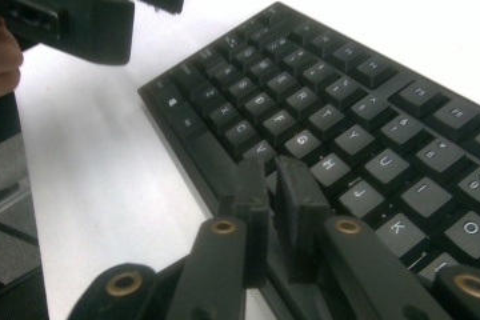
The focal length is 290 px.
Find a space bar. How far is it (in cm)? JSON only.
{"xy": [211, 159], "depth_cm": 15.2}
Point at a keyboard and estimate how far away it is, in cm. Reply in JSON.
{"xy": [286, 90], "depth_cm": 16.4}
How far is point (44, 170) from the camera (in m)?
0.205
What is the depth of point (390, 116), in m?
0.139
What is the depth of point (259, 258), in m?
0.072
